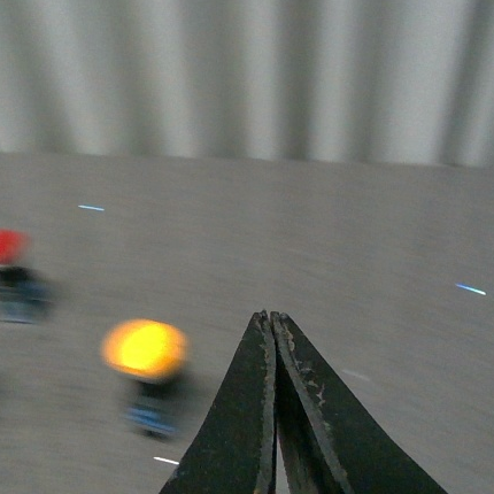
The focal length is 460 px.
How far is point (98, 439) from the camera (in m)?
0.303
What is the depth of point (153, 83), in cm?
62.0
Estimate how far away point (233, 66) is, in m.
0.599
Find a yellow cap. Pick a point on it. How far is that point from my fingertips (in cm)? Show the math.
Where the fingertips would meet: pixel (252, 326), depth ≈ 10.0 cm
Yellow cap: pixel (145, 349), depth ≈ 26.4 cm
Ahead = object depth - fingertip depth = 26.4 - 10.0 = 16.4 cm
Right of the fingertips ≈ -4.9 cm
Down from the fingertips ≈ 5.1 cm
Total distance = √(ahead² + right² + down²) = √(16.4² + (-4.9)² + 5.1²) = 17.9 cm
